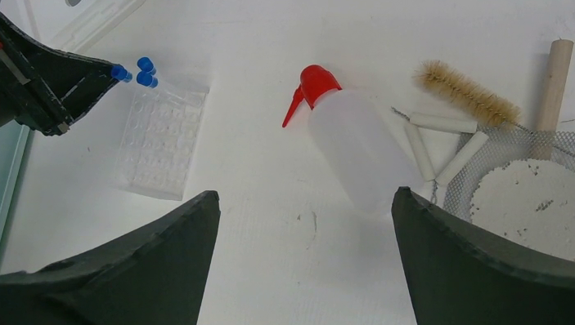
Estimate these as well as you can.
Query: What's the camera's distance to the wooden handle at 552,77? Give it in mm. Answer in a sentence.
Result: The wooden handle at 552,77 sits 254 mm from the camera.
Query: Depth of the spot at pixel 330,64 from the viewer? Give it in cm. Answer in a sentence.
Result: The estimated depth of the spot at pixel 330,64 from the camera is 36.0 cm.
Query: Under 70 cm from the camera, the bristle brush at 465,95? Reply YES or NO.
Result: YES.
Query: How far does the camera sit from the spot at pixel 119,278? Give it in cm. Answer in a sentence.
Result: The z-distance from the camera to the spot at pixel 119,278 is 7.4 cm.
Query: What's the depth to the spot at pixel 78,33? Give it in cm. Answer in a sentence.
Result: The spot at pixel 78,33 is at a depth of 50.3 cm.
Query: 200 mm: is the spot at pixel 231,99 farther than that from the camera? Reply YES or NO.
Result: YES.
